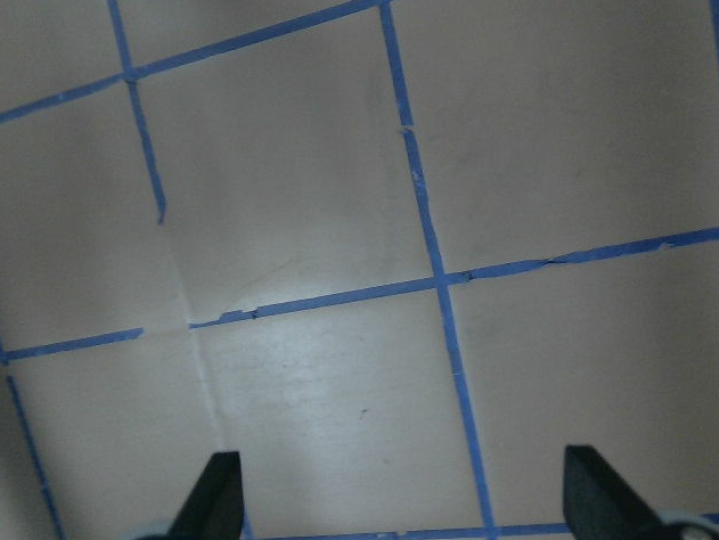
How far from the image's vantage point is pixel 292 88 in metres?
0.459

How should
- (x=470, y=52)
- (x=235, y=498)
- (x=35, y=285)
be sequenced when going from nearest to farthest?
(x=235, y=498)
(x=470, y=52)
(x=35, y=285)

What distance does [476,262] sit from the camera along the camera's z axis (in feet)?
1.474

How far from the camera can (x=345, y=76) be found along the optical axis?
17.60 inches

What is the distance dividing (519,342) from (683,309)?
12.9cm

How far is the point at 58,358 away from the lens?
56.3cm

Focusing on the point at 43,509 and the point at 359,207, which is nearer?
the point at 359,207

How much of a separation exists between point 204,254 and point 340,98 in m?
0.193

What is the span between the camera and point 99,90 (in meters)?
0.499

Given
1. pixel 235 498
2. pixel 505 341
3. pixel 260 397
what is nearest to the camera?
pixel 235 498

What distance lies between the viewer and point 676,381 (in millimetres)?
429

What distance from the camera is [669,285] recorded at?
41.9cm

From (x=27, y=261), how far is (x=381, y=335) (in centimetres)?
37.8

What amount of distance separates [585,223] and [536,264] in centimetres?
5.0

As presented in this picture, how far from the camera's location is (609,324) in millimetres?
434

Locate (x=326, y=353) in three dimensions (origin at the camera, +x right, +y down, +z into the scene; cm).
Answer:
(-3.1, 7.8, 49.4)

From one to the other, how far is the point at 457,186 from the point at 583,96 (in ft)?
0.384

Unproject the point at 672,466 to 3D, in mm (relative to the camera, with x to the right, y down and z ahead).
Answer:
(262, 165, 441)

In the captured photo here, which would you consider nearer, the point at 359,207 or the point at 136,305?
the point at 359,207

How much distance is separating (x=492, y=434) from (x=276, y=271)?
0.801ft

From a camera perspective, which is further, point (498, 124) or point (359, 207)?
point (359, 207)

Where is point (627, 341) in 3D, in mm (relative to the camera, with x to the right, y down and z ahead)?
(219, 58, 433)

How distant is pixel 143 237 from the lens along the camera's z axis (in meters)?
0.516
